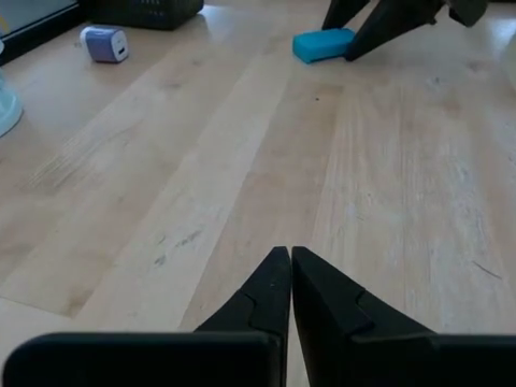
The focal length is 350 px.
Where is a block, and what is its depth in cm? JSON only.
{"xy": [319, 44], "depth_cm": 32.6}
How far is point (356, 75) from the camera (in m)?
0.311
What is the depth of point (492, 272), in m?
0.161
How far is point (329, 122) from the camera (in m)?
0.258
